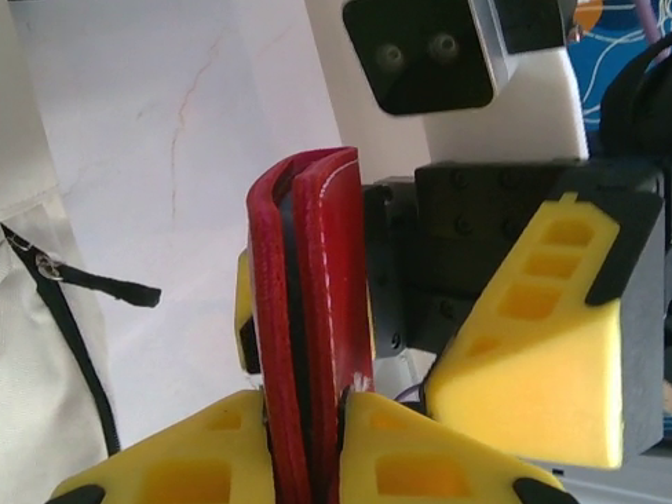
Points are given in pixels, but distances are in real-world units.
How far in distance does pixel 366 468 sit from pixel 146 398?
299 millimetres

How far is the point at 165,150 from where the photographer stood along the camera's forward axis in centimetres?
36.6

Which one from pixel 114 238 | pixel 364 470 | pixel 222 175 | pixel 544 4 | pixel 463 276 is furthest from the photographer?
pixel 222 175

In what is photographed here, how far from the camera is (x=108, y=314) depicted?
0.311m

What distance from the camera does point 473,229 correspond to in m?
0.175

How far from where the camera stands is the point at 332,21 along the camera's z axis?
623mm

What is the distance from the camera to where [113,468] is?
0.220 ft

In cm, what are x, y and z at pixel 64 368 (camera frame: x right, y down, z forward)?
(-12.3, 5.3, 24.0)

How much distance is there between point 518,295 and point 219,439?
0.068 metres

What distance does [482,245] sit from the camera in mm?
175

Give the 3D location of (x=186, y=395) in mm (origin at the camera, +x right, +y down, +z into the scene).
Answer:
(-102, 98, 367)

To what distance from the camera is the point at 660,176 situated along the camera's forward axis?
0.459 ft

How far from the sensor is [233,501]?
0.201 ft

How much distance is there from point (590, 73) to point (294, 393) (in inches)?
23.71

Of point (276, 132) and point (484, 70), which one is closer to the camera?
point (484, 70)

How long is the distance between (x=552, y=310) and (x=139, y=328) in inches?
11.08

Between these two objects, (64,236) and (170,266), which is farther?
(170,266)

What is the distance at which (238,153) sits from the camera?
44.6cm

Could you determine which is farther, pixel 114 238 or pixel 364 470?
pixel 114 238

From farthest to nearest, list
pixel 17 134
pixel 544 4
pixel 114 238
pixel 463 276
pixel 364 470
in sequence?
pixel 114 238, pixel 17 134, pixel 463 276, pixel 544 4, pixel 364 470

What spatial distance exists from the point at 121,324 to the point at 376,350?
19.4 centimetres

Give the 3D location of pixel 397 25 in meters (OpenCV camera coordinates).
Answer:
(0.017, -0.064, 0.151)

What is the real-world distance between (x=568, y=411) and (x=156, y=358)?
289mm
